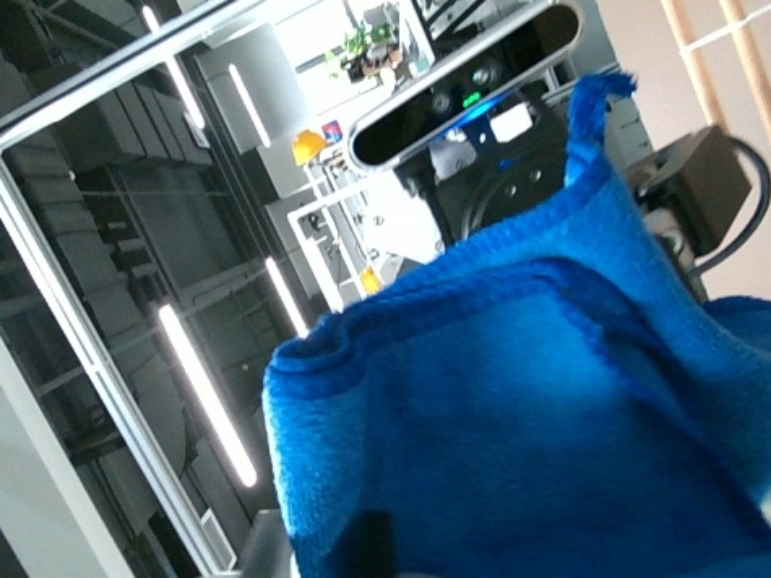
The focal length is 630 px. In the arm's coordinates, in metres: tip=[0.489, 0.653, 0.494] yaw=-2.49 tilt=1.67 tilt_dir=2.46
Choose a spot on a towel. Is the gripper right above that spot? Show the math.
Towel: pixel (572, 432)
Where the gripper would land: (534, 470)
Error right in the picture ≈ -0.005 m, after correcting for the viewing angle (in raw pixels, the point is right of the landing spot)
Error up in the picture ≈ -0.003 m
Picture right, in the arm's axes = (cos(yaw), sin(yaw)) = (cos(-2.49), sin(-2.49)) = (-0.795, -0.606)
Picture up, in the arm's axes = (-sin(yaw), cos(yaw)) = (0.606, -0.795)
Move = error right × picture right + error up × picture up = -0.005 × (-0.795, -0.606) + (-0.003) × (0.606, -0.795) = (0.002, 0.005) m
Target = tip + move = (0.489, 0.653) + (0.002, 0.005) = (0.491, 0.658) m
Distance to move = √(0.002² + 0.005²) = 0.005 m
Lined up (within 0.02 m)? 0.005 < 0.02, so yes
